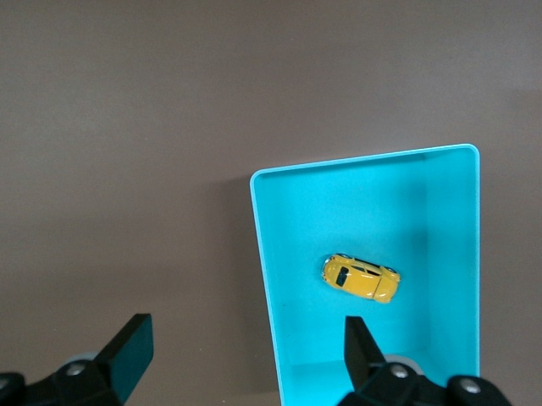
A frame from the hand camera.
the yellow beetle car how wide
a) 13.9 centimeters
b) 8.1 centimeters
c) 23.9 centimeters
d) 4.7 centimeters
d
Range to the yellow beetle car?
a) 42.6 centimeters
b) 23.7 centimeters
a
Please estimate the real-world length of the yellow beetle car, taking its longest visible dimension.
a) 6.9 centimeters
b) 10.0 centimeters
b
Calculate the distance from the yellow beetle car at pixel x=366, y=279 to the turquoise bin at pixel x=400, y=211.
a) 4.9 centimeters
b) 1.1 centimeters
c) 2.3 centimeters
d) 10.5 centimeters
d
